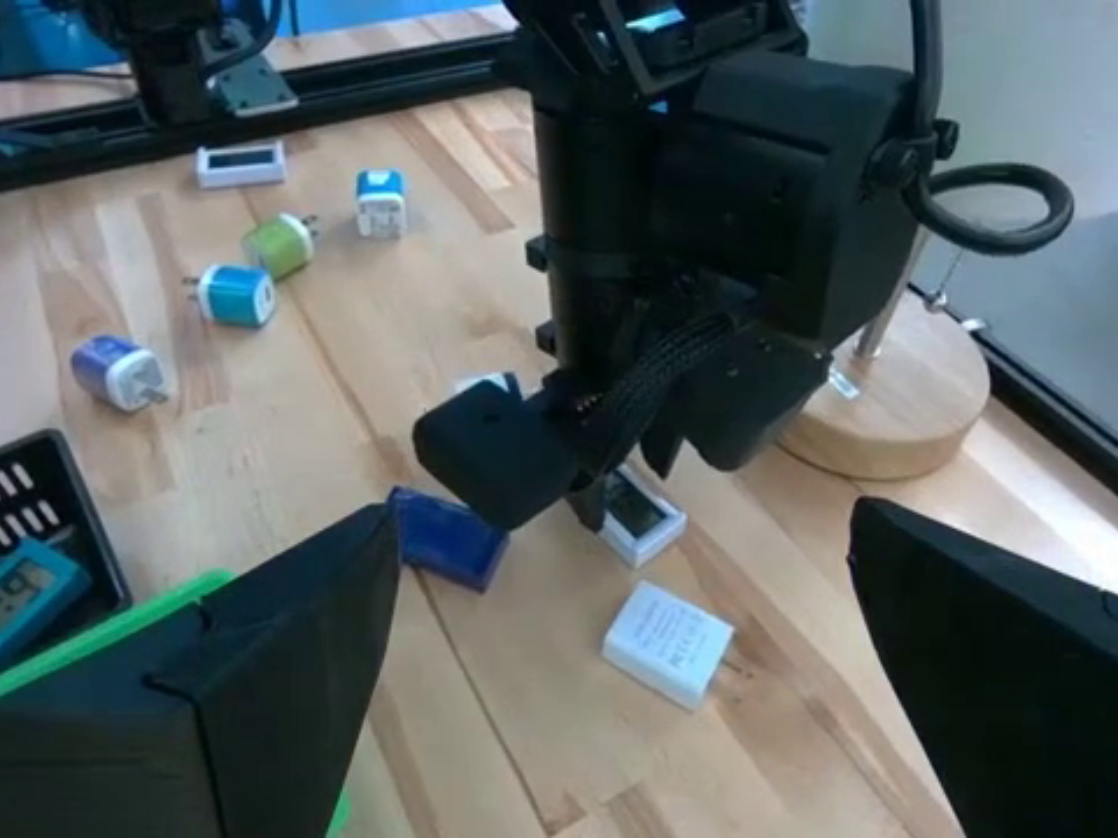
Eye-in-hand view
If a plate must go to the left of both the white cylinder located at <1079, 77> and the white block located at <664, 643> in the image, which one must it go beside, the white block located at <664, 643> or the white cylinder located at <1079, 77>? the white block
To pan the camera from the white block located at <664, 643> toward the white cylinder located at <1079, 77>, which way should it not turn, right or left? left
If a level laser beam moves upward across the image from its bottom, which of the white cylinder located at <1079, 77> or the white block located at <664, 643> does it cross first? the white block
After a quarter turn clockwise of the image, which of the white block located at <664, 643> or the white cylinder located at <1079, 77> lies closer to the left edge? the white block
